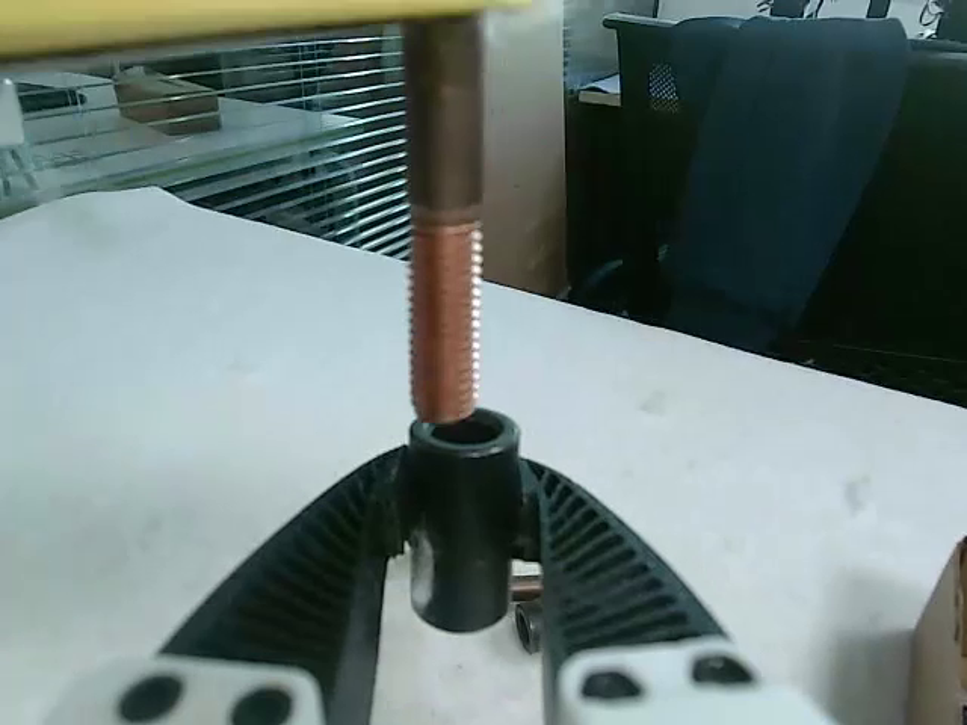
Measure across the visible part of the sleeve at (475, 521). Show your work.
Real size ≈ 2.2 cm
Edge pixels: (397, 510), (520, 528)
Size in the image = √((520 - 397)² + (528 - 510)²) = 124 px
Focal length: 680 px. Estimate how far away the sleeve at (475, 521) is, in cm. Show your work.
Distance from the camera = focal length × real size / size in the image = 680 × 2.2 / 124 = 12.1 cm
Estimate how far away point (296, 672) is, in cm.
7.7
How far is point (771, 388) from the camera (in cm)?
40.8
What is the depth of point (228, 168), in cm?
76.8
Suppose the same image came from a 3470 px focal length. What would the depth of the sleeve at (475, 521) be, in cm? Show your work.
Distance from the camera = focal length × real size / size in the image = 3470 × 2.2 / 124 = 61.6 cm
